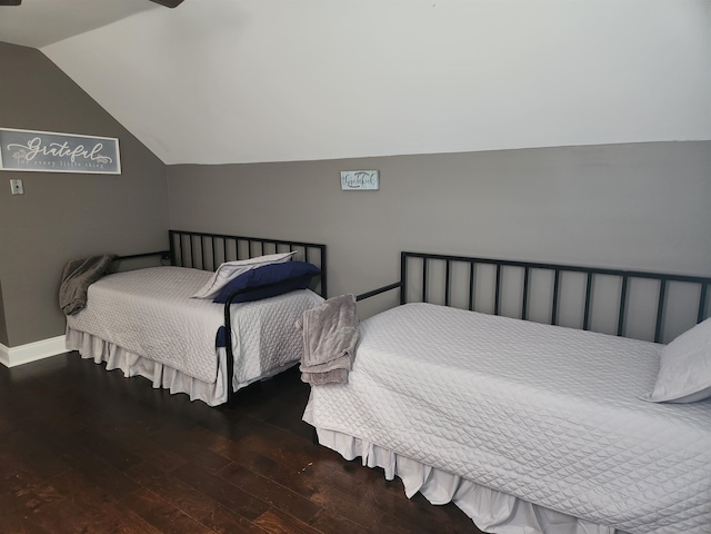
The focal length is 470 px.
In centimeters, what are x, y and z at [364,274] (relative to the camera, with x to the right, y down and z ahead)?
(6, 5, 316)

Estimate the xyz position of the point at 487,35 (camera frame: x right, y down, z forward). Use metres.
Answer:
(0.55, -0.97, 1.98)

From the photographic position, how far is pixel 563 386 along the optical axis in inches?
66.2

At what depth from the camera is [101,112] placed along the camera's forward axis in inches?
147

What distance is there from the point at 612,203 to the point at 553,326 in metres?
0.65

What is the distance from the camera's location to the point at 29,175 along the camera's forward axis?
335 centimetres

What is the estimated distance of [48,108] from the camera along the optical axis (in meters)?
3.42

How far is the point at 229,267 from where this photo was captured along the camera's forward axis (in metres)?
2.84

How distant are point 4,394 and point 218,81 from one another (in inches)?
92.1

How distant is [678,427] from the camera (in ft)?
4.71

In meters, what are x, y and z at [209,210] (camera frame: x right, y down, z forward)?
(-1.23, -0.47, 3.99)

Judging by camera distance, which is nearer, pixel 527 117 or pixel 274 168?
pixel 527 117

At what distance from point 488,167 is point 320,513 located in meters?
1.88

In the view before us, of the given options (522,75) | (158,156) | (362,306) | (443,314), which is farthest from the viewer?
(158,156)

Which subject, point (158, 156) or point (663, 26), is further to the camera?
point (158, 156)

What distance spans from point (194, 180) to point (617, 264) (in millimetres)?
3249

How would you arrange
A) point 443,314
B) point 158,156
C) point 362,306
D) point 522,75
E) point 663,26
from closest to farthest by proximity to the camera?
point 663,26
point 522,75
point 443,314
point 362,306
point 158,156

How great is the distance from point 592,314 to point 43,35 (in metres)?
3.69

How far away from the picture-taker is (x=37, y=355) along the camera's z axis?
11.5 ft

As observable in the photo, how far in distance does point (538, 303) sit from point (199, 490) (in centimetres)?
188

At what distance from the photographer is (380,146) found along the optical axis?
9.42 ft

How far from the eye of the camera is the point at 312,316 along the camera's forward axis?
223 centimetres
